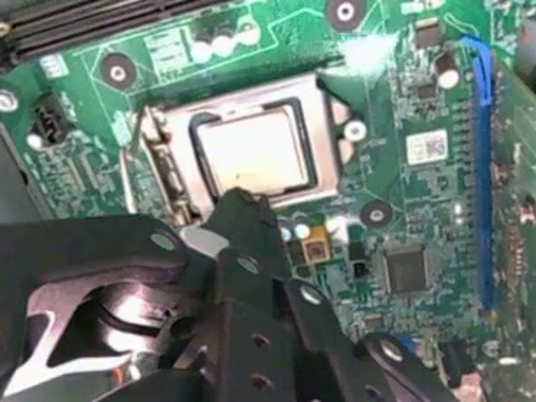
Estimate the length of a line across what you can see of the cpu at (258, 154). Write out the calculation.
Physical size ≈ 3.4 cm
Opposite edges: (205, 167), (300, 145)
Size in pixels = sqrt((300 - 205)^2 + (167 - 145)^2) = 98 px
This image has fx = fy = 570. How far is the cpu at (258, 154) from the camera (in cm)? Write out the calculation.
Depth = focal length * physical size / size in pixels = 570 * 3.4 / 98 = 19.8 cm
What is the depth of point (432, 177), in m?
0.202
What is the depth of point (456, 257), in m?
0.222
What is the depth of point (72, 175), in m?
0.222
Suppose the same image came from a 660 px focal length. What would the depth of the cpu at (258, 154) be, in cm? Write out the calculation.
Depth = focal length * physical size / size in pixels = 660 * 3.4 / 98 = 22.9 cm
